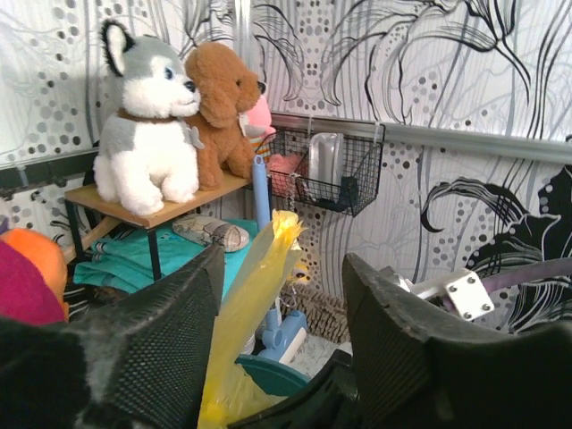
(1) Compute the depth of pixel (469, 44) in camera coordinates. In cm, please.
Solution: Roughly 58.9 centimeters.
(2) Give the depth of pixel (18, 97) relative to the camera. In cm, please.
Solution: Pixel (18, 97) sits about 49.7 centimeters away.
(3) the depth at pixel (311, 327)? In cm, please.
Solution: The depth is 79.1 centimeters.
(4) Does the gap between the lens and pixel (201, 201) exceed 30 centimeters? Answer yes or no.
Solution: Yes.
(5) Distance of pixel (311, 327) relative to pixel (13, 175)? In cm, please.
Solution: The distance is about 61.8 centimeters.
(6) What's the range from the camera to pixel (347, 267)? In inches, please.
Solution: Depth: 5.4 inches.
